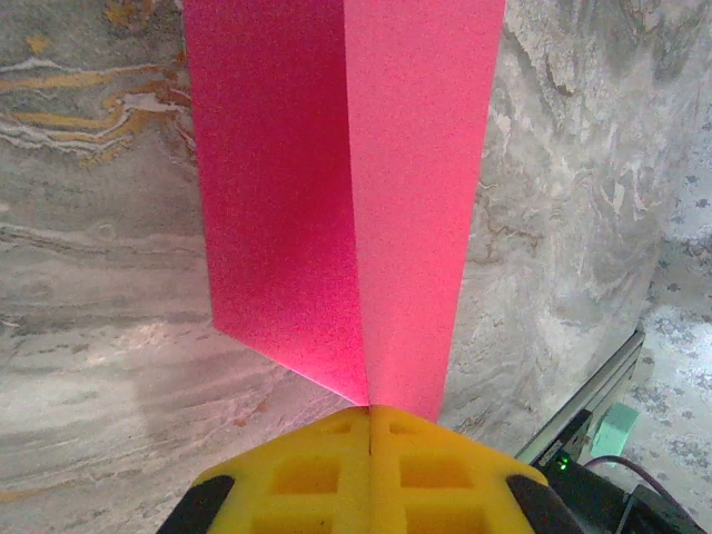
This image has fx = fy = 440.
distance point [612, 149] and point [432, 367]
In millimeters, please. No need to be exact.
About 239 mm.
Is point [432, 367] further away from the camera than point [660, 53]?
No.
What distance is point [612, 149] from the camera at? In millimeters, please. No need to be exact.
About 288 mm.
